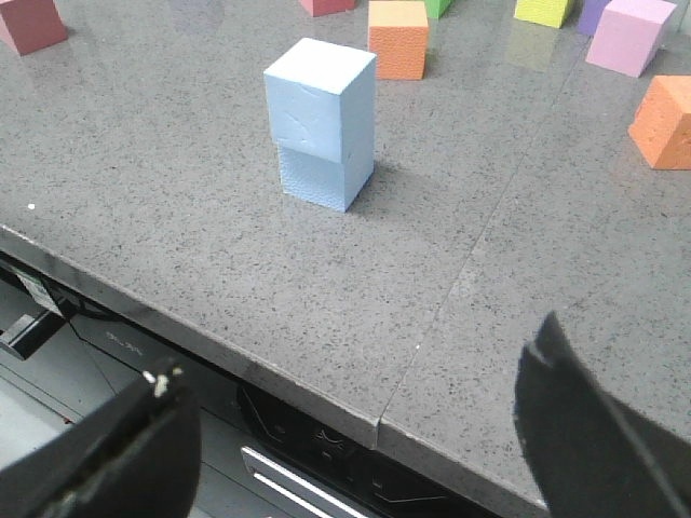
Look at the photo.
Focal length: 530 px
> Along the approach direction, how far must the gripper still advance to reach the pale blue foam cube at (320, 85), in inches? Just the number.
10.8
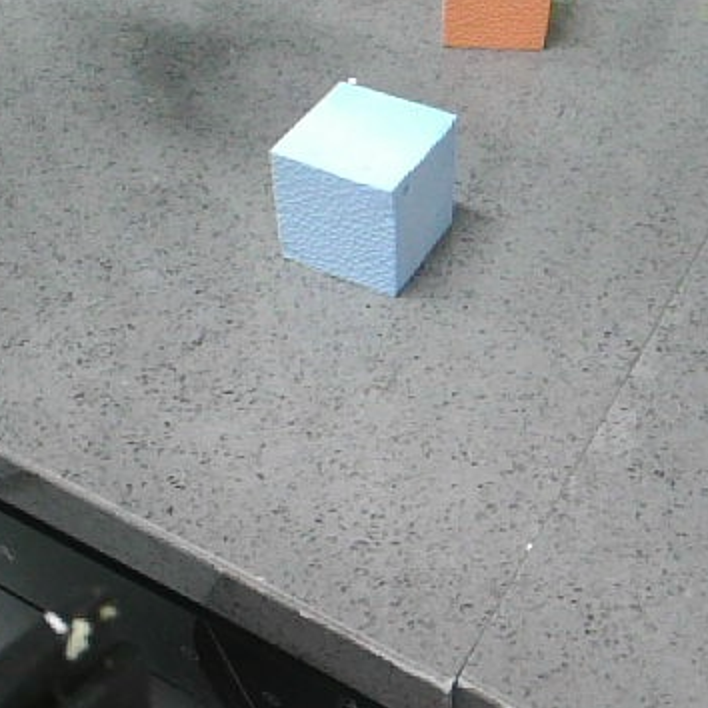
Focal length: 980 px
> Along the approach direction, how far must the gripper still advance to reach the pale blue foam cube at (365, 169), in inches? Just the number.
12.2
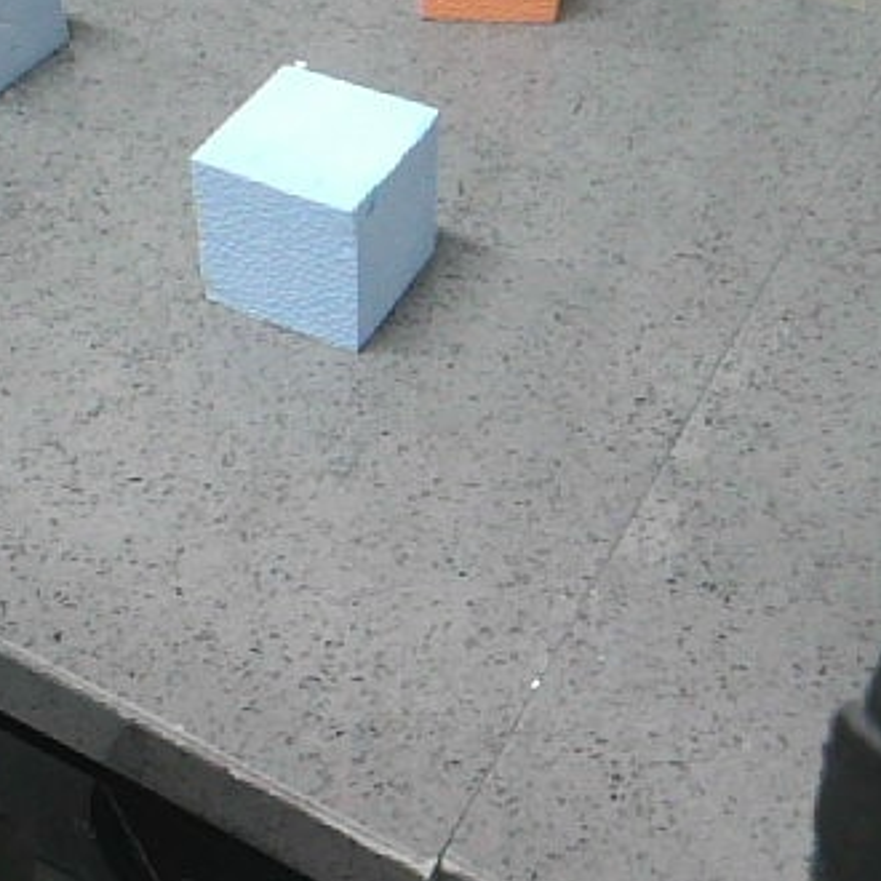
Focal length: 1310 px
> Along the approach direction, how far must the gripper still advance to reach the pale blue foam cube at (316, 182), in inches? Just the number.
12.2
